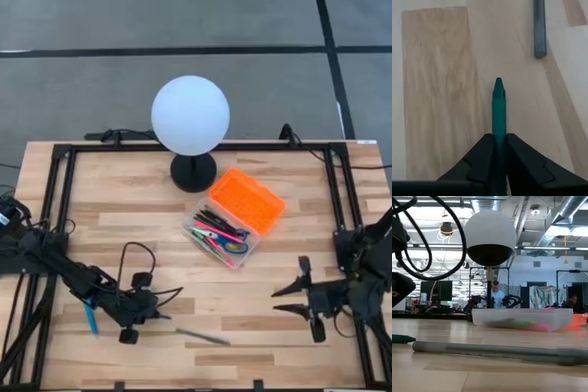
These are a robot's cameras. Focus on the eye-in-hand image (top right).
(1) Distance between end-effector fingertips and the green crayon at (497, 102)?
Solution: ~3.1 cm.
